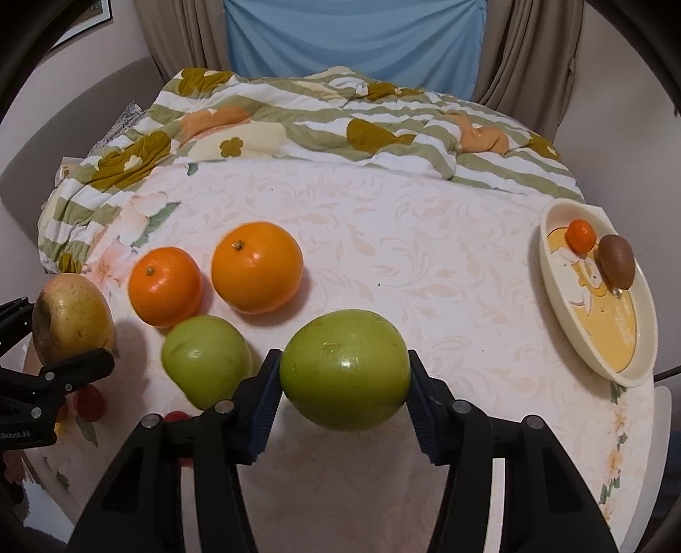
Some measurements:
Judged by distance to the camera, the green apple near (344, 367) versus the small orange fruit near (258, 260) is closer.
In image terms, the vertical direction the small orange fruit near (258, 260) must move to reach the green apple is down.
